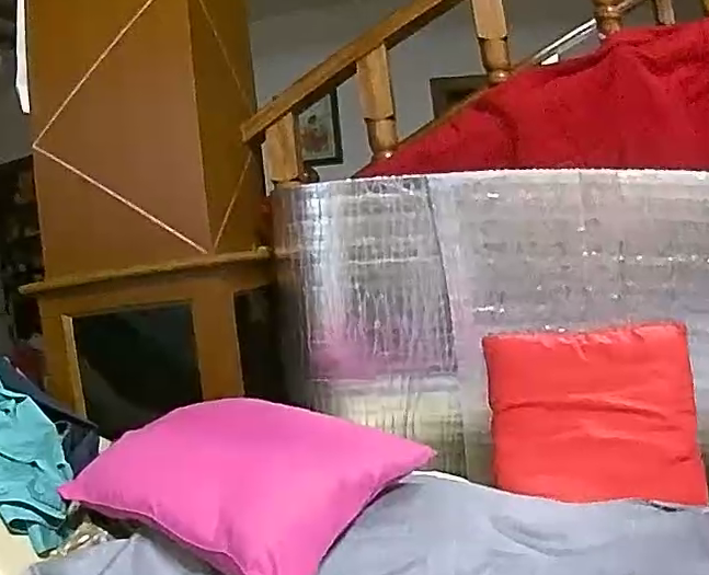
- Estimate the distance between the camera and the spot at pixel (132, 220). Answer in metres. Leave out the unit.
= 1.21
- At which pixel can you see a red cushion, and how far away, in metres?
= (598, 411), 1.15 metres
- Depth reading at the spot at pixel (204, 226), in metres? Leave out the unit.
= 1.20
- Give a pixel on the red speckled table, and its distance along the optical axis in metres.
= Not found
